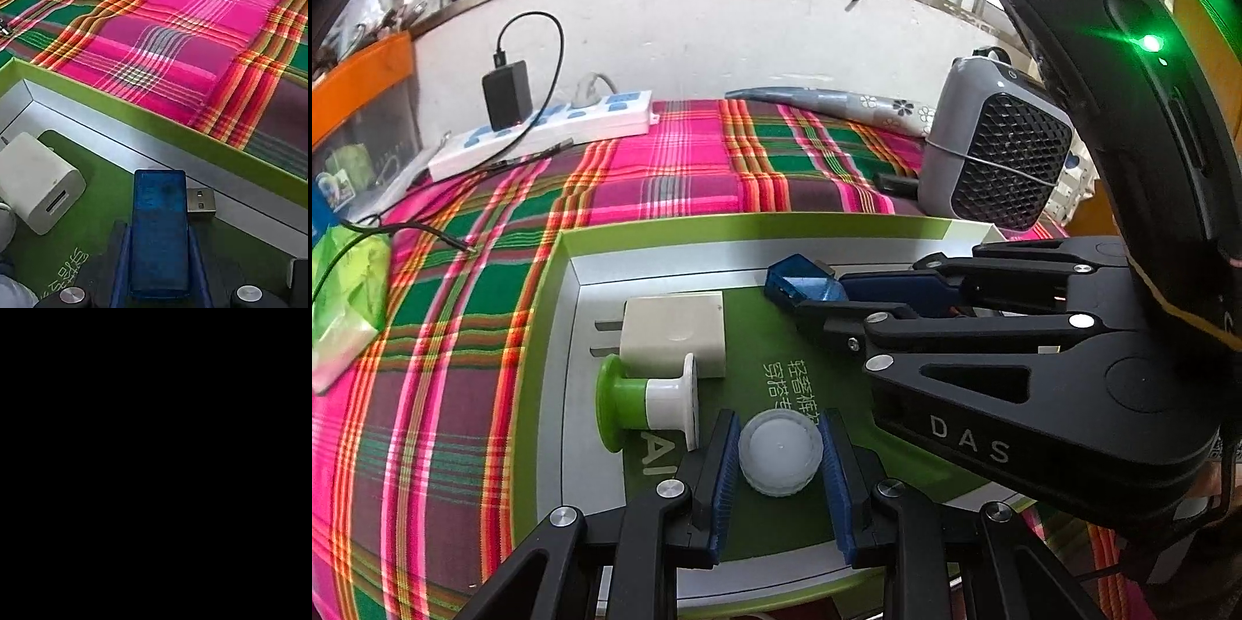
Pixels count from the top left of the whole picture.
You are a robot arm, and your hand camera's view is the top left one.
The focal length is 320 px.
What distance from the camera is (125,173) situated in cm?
15.1

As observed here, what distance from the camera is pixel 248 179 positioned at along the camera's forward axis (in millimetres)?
121

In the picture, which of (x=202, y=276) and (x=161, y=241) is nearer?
(x=202, y=276)

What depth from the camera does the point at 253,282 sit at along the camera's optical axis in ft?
0.38

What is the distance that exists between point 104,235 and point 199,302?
0.203ft

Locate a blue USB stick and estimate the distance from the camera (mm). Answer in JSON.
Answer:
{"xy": [159, 233], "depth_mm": 118}

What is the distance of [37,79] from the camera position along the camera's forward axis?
0.526 feet

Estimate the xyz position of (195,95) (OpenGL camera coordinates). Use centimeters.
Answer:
(2.4, 3.3, -17.8)

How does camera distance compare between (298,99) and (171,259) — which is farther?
(298,99)

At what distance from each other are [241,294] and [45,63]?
0.637 ft

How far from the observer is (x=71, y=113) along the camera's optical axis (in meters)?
0.17

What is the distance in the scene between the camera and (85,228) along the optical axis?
0.14 metres

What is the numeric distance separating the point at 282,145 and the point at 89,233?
0.10m

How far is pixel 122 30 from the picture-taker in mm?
216

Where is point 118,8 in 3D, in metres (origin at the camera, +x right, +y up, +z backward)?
(-0.029, 0.118, -0.240)

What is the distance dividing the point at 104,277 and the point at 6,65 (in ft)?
0.42

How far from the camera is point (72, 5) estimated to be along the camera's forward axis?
0.832ft

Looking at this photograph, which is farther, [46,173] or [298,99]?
[298,99]
